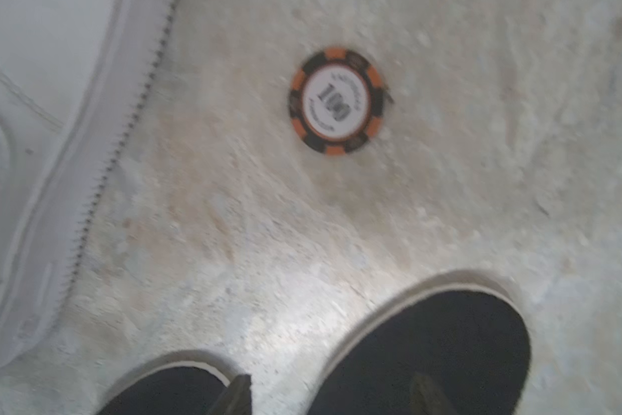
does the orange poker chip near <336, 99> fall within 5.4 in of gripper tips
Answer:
yes
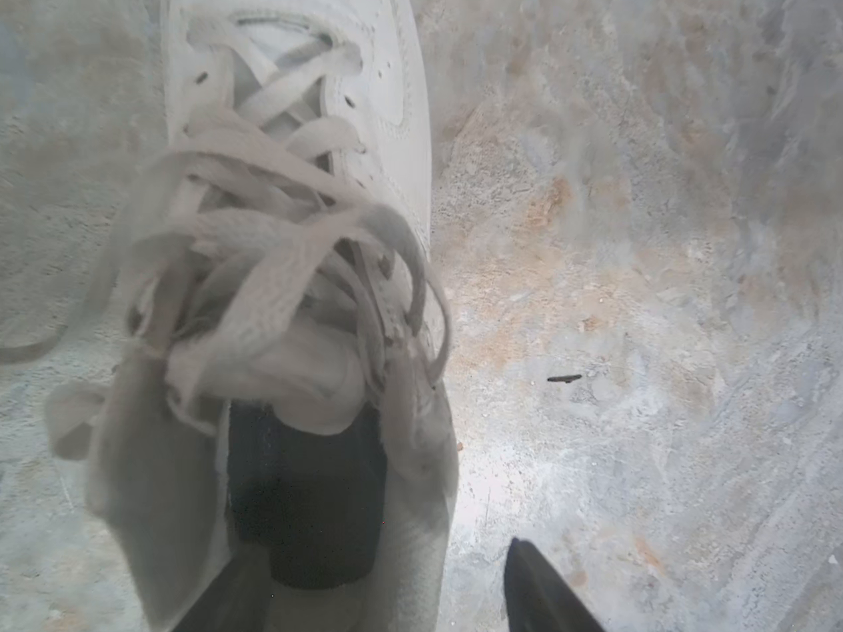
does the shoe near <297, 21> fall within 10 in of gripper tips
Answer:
yes
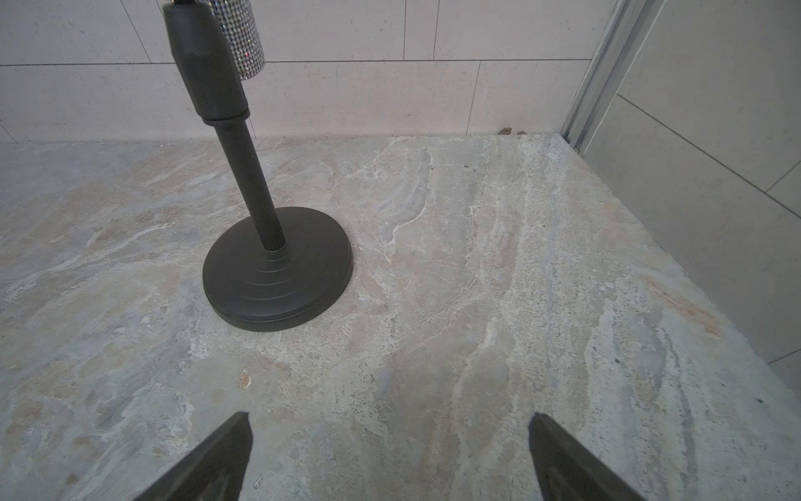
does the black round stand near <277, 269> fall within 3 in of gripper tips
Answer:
no
